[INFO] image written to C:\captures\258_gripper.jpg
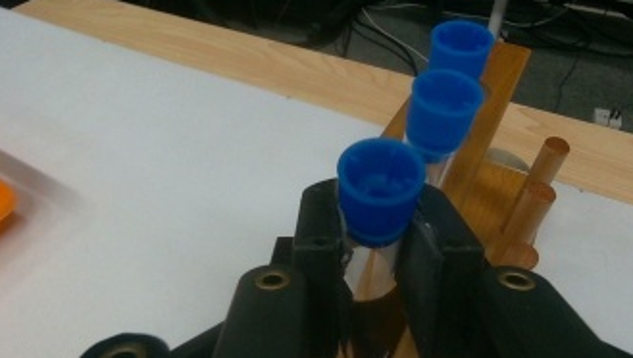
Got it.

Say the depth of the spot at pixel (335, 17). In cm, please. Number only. 158
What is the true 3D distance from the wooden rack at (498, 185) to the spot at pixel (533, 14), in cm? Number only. 180
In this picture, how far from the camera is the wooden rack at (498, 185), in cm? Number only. 22
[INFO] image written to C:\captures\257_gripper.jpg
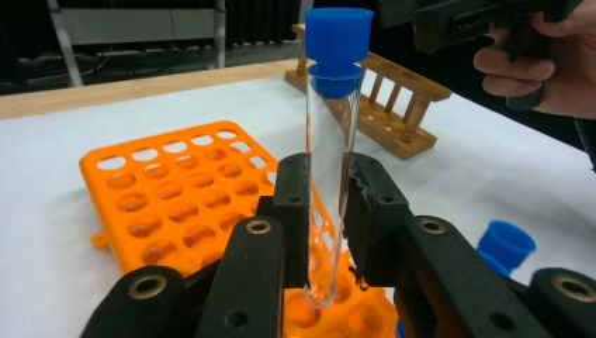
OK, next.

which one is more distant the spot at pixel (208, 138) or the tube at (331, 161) spot at pixel (208, 138)
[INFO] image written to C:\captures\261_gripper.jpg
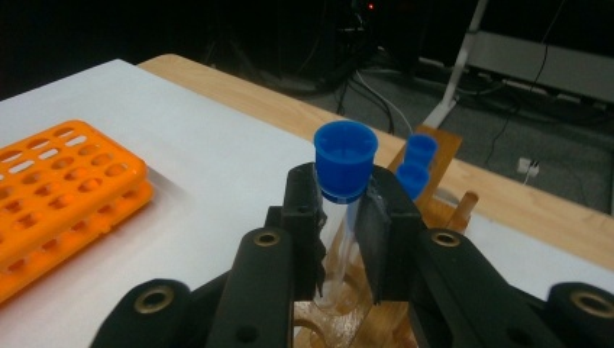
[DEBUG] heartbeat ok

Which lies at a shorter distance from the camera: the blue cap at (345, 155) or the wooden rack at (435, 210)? blue cap
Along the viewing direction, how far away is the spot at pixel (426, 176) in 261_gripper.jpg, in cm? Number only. 16
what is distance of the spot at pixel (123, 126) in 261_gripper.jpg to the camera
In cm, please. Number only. 39
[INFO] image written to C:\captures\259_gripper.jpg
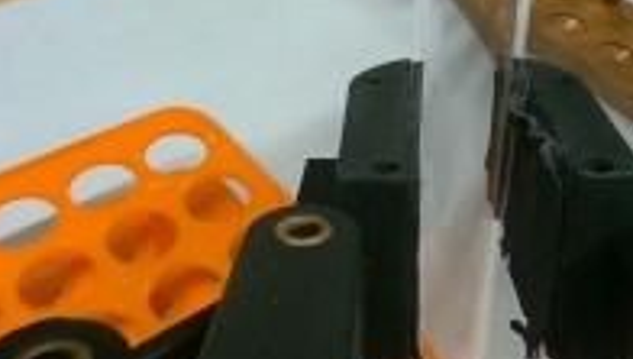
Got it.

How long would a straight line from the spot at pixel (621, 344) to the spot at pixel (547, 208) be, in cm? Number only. 2
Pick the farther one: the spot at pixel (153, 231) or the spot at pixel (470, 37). spot at pixel (153, 231)
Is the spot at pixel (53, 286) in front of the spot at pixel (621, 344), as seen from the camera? no
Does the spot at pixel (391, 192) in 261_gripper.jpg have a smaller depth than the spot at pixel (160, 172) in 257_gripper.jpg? yes
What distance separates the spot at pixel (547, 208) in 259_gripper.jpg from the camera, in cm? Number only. 8
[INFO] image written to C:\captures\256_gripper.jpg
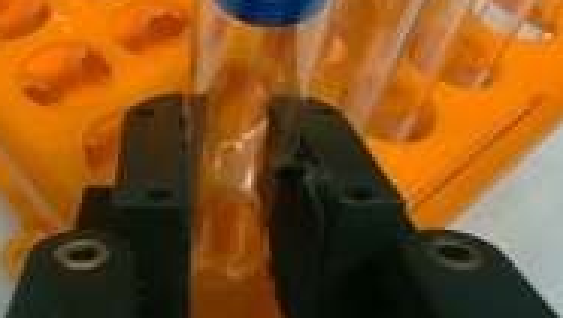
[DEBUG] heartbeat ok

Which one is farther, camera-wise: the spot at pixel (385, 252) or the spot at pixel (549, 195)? spot at pixel (549, 195)
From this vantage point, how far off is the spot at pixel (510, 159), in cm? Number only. 14
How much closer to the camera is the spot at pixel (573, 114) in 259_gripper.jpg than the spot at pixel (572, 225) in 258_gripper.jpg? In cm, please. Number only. 14
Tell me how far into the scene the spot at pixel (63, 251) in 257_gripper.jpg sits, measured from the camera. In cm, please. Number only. 21
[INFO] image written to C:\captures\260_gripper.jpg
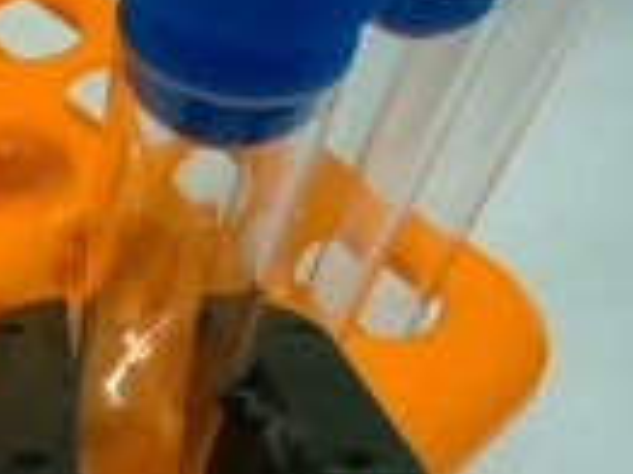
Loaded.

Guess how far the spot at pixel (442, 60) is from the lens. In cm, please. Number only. 10
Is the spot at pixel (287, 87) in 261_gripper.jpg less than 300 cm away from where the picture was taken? yes
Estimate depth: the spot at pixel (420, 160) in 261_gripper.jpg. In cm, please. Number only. 17
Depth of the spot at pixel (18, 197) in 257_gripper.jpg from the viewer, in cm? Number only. 23
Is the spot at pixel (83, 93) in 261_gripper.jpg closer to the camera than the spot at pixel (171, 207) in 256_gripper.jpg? no
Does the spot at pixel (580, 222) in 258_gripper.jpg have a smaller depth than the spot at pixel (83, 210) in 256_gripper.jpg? no
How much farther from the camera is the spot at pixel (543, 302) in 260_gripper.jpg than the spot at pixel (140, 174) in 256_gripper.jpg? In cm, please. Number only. 13
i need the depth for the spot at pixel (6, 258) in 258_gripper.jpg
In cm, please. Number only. 22
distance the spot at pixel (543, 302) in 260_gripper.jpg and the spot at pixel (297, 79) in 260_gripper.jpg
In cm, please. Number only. 16
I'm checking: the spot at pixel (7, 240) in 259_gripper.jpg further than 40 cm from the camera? no
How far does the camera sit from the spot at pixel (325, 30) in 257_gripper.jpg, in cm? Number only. 6
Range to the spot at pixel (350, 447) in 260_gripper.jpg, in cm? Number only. 8
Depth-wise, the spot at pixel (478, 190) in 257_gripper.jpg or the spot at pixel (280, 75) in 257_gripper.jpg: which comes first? spot at pixel (478, 190) in 257_gripper.jpg
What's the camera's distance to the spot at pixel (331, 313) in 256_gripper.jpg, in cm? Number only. 8
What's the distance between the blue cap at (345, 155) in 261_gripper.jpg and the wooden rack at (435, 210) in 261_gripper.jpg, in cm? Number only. 24
